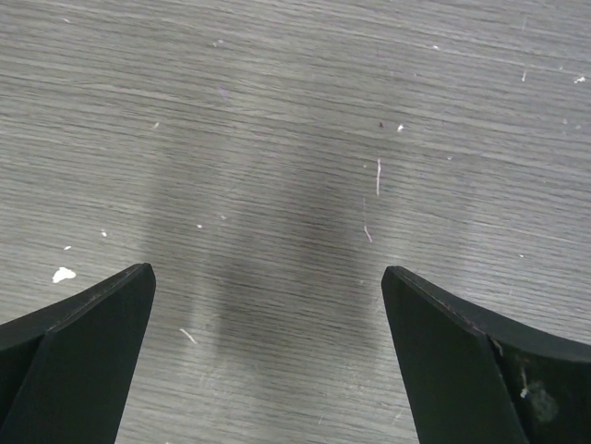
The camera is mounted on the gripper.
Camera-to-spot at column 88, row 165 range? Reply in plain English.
The distance between the lens and the spot at column 88, row 165 is 18.0 centimetres.
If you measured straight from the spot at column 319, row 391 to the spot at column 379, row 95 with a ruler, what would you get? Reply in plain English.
distance from the spot at column 319, row 391 to the spot at column 379, row 95 is roughly 13.8 centimetres
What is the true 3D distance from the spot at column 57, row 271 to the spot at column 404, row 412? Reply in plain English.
The straight-line distance between the spot at column 57, row 271 and the spot at column 404, row 412 is 17.3 centimetres.
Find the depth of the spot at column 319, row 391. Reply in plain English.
Along the camera's viewing axis, the spot at column 319, row 391 is 18.2 centimetres out.
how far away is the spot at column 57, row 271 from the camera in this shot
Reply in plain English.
The distance between the camera and the spot at column 57, row 271 comes out to 17.8 centimetres.
